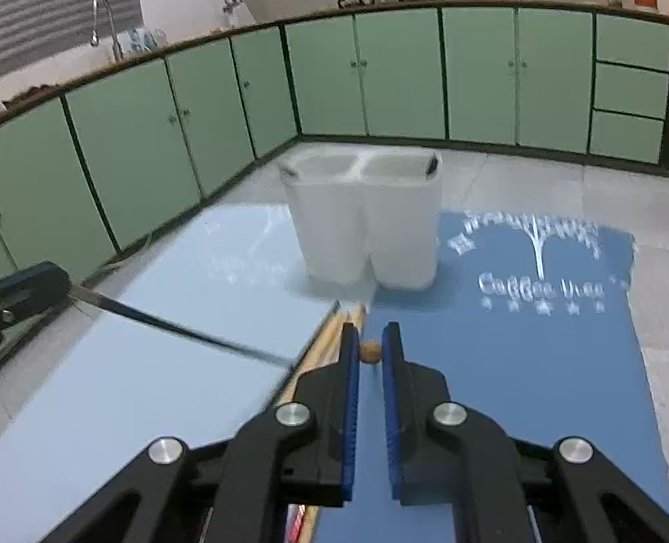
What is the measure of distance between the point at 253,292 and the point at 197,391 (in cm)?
13.9

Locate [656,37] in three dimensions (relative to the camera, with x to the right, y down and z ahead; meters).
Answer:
(1.365, -0.979, 1.113)

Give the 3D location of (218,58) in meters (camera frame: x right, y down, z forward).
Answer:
(-0.583, -1.014, 1.724)

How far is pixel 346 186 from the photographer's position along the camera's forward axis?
360mm

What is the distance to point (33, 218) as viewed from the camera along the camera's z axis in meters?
1.180

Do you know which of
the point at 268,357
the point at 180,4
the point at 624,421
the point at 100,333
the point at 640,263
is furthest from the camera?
the point at 180,4

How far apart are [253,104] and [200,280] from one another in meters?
1.803

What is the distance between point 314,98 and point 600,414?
2305 mm

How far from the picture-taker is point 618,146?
151.4 centimetres

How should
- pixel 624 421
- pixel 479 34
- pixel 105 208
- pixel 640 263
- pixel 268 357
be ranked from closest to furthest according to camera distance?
pixel 624 421, pixel 268 357, pixel 640 263, pixel 105 208, pixel 479 34

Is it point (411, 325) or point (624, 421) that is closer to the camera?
point (624, 421)

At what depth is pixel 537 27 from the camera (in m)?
1.401

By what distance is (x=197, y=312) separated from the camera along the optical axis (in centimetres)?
43.4

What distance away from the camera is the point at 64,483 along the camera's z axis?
0.264 m

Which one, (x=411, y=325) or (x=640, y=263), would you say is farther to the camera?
(x=640, y=263)

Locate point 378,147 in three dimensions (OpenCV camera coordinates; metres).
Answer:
(0.242, -0.702, 2.225)

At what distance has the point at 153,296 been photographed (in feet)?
1.545

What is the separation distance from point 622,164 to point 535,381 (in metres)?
1.850

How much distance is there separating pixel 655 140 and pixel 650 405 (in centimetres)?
182.1

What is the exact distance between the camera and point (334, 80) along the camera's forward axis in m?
2.098

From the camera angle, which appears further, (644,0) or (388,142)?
(388,142)

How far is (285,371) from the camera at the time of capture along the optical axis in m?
0.352

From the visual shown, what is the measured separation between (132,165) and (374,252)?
57.27 inches
